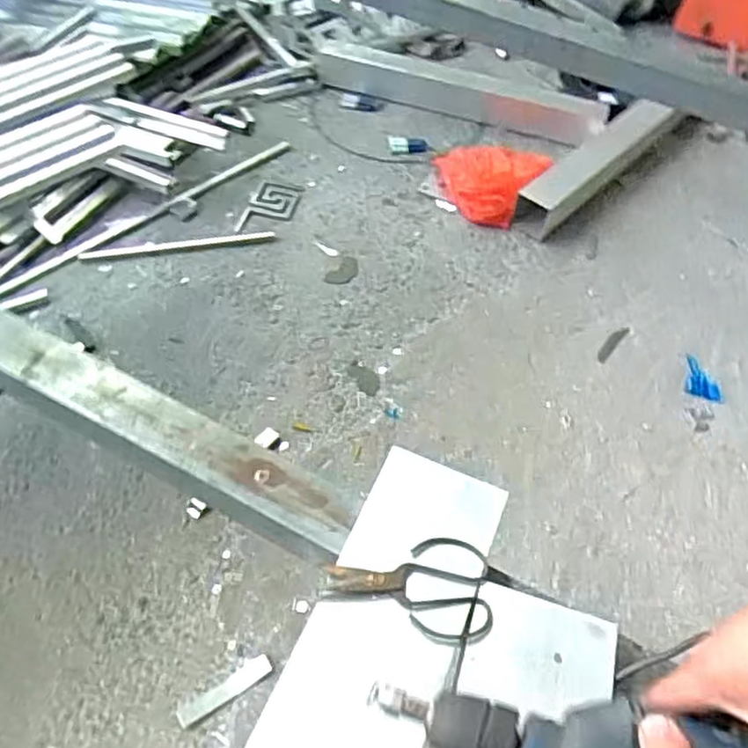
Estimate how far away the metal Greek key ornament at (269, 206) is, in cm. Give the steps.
Endpoints: (234, 231), (303, 188)
Physical size ≈ 21.9 cm
Size in the image = √((303 - 234)² + (231 - 188)²) = 81 px
Focal length ≈ 680 px
Depth = focal length · physical size / size in the image = 680 · 21.9 / 81 = 183.9 cm
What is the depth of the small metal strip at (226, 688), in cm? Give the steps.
Endpoints: (178, 720), (271, 660)
Physical size ≈ 18.0 cm
Size in the image = √((271 - 178)² + (720 - 660)²) = 111 px
Depth = focal length · physical size / size in the image = 680 · 18.0 / 111 = 110.3 cm
